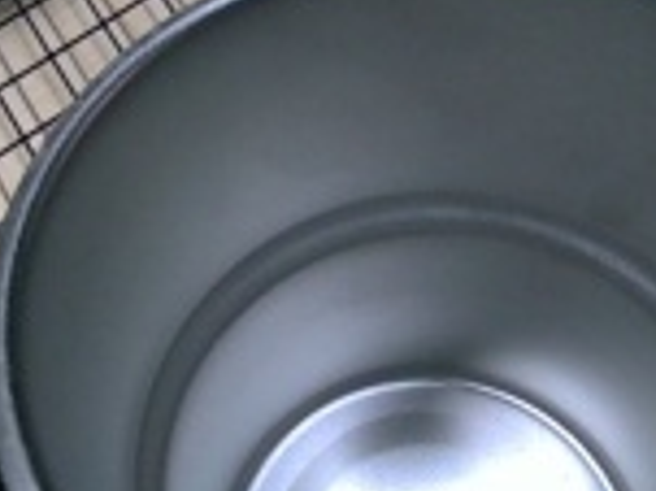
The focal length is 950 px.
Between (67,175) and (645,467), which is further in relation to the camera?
(645,467)

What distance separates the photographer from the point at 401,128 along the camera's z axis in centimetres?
9.7

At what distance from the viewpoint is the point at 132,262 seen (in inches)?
3.37

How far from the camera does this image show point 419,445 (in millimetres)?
120

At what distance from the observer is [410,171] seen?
101 mm

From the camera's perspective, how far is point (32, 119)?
0.639 ft

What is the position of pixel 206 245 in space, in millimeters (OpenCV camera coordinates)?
(-12, 0, 94)

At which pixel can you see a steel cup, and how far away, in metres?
[484, 367], 0.118 metres

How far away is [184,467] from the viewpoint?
0.098 metres

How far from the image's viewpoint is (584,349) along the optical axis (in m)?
0.109

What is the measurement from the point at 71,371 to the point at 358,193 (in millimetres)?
38

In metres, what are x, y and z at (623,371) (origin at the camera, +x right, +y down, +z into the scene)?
(0.034, 0.014, 0.106)

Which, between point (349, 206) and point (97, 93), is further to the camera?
point (349, 206)

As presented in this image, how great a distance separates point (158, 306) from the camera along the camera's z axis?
0.299 feet

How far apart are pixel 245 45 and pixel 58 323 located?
0.097 ft

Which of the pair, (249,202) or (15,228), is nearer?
(15,228)

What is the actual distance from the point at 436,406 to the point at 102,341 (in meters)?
0.054

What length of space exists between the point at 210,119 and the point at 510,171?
33mm
